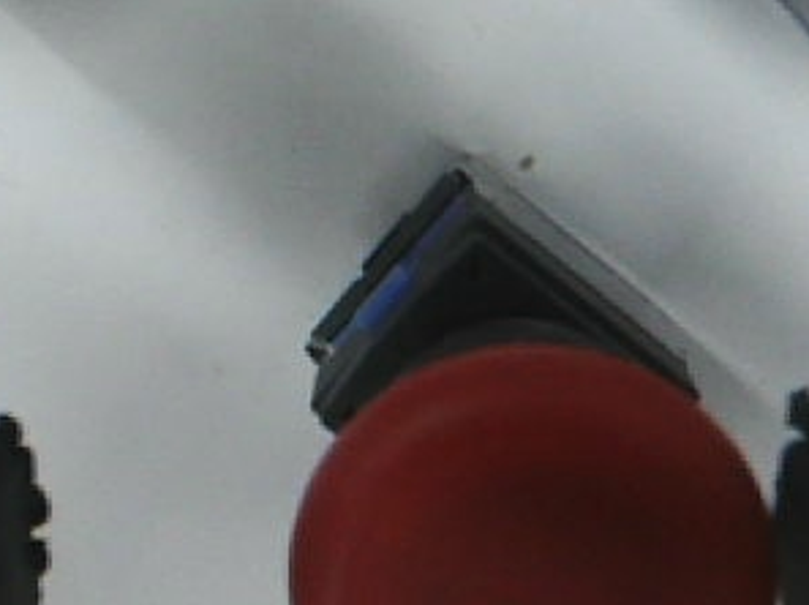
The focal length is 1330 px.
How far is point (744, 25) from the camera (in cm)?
16.8
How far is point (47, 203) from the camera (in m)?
0.17
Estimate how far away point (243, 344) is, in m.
0.18
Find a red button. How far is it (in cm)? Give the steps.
Position in the image: (537, 579)
Edge pixels: (292, 575), (772, 575)
Size in the image = 772 - 292 = 480 px
True size ≈ 3.8 cm
Depth = focal length * true size / size in the image = 1330 * 3.8 / 480 = 10.5 cm
